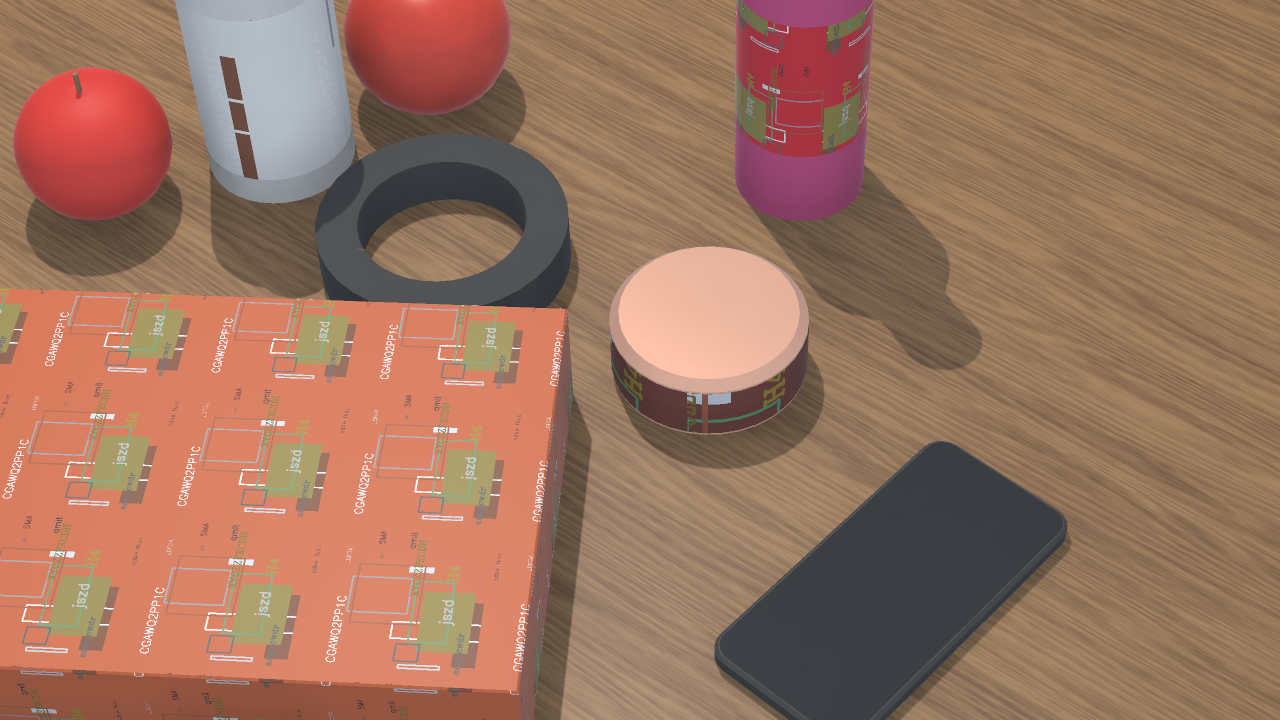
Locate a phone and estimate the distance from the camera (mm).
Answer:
(891, 590), 950 mm

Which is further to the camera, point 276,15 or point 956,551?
point 276,15

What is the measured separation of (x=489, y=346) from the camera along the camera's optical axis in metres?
0.981

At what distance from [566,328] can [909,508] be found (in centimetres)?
15.9

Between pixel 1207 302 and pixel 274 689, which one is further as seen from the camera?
pixel 1207 302

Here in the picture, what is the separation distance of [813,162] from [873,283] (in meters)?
0.061

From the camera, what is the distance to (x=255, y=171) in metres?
1.103

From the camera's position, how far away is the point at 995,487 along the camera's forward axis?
98.4cm

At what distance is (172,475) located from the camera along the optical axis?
36.98 inches

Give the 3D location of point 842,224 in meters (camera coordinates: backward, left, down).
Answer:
(-1.099, -0.093, -0.062)

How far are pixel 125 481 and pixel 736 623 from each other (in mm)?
246

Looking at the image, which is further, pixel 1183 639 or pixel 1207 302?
pixel 1207 302

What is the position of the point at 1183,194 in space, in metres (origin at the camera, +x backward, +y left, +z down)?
(-1.107, -0.251, -0.076)

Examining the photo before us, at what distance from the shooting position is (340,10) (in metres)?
1.210

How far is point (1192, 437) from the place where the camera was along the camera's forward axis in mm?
1010

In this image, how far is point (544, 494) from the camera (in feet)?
3.058

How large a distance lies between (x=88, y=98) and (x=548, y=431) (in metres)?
0.284

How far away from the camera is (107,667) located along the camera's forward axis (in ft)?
2.884
